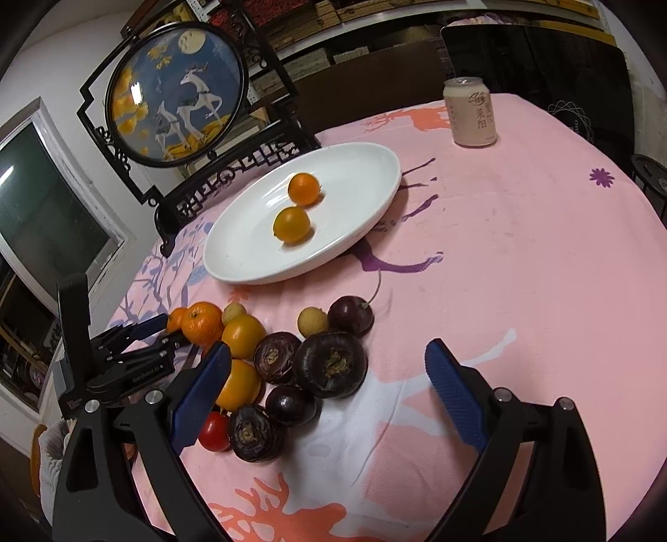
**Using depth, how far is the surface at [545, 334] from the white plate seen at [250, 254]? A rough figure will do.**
It comes to 11 inches.

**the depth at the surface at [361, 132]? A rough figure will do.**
Close to 17 inches.

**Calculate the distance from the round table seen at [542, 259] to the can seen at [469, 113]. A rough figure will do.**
About 8 inches.

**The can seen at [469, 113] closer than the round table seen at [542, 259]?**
no

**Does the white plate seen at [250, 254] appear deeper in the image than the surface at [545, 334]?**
yes

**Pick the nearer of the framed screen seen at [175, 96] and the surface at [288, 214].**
Should be the surface at [288, 214].

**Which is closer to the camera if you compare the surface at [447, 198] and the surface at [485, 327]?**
The surface at [485, 327] is the nearer one.

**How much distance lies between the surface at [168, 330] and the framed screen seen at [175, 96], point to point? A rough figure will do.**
Just about 16 inches.

